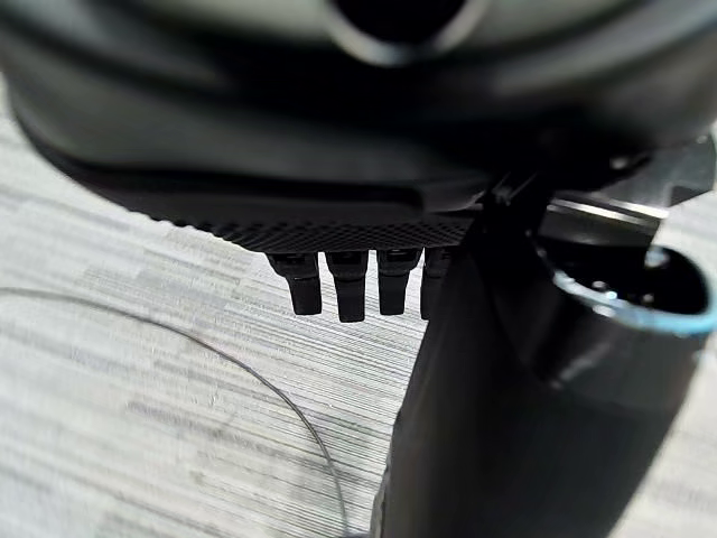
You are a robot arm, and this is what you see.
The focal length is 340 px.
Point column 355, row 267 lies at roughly 5.3 inches from the camera.
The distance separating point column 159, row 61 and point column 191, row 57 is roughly 0.2 inches.
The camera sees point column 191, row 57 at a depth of 1.7 inches.
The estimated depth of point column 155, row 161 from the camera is 2.1 inches.
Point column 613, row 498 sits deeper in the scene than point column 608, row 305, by 0.9 inches.
